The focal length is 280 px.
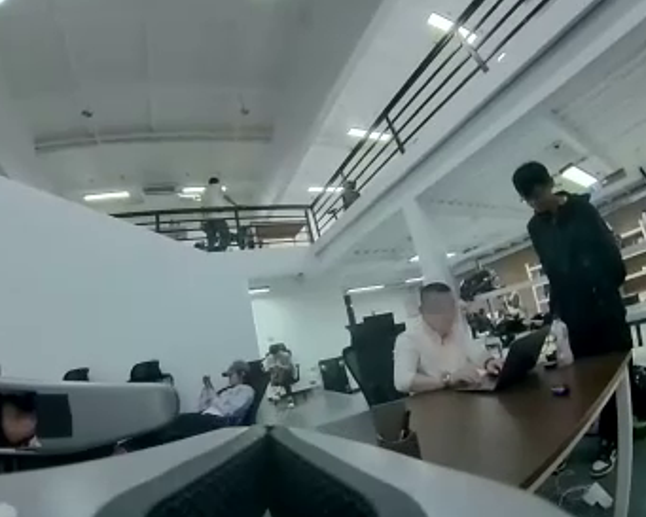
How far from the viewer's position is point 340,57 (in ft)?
12.983

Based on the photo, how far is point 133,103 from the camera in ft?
14.623

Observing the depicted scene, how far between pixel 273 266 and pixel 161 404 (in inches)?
189.84

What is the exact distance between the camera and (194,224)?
15.574ft

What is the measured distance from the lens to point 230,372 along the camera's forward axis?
2386 millimetres

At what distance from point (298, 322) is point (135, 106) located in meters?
5.420

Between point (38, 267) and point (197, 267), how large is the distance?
1655 millimetres

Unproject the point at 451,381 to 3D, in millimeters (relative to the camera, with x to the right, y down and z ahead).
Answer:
(610, 554, 1225)

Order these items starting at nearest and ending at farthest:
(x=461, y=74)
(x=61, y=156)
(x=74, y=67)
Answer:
(x=461, y=74)
(x=74, y=67)
(x=61, y=156)

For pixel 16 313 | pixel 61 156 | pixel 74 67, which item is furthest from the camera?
pixel 61 156

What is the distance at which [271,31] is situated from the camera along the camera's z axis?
4.204 m

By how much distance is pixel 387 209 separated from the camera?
3.502 m

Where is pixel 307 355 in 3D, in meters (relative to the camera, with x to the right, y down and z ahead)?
(-0.276, 1.925, 5.510)

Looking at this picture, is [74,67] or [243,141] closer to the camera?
[74,67]

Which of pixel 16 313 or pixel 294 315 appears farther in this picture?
pixel 294 315

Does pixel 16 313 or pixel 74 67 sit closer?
pixel 16 313

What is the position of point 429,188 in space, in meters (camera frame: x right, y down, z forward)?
(1.114, -0.736, 2.962)

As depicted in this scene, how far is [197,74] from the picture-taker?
4.496 meters

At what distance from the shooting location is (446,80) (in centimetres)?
274.2

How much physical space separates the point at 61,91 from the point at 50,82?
28.2cm

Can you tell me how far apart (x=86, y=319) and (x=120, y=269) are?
0.592 m

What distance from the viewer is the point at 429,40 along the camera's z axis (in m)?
4.377

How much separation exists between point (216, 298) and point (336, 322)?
372.6 centimetres
